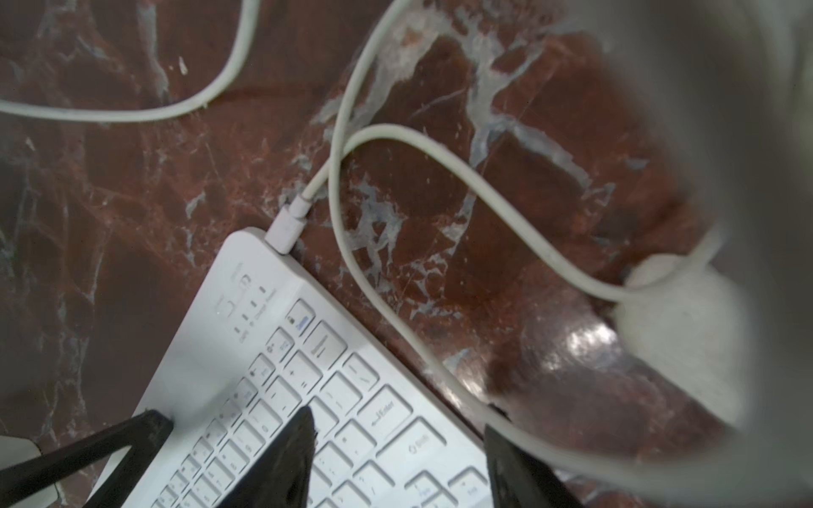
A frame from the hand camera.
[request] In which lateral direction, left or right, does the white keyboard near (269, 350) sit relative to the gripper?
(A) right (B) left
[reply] B
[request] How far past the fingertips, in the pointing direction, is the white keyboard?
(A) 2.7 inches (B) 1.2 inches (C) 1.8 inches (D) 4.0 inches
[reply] B
